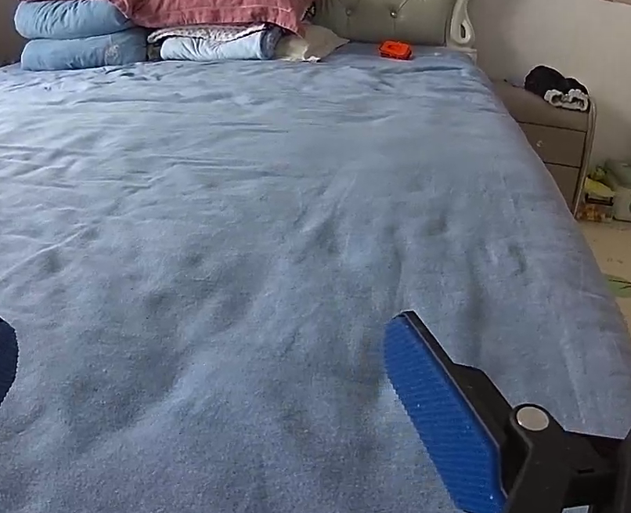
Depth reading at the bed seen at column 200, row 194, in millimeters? 448 millimeters
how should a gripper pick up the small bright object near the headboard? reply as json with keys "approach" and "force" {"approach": "from above, jaws on opposite sides", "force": "gentle"}
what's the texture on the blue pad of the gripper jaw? fine ridges
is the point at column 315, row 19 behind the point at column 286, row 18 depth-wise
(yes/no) yes
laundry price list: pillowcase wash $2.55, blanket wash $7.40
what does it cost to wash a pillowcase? washing a pillowcase costs $2.55.
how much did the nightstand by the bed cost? can't tell from the photo
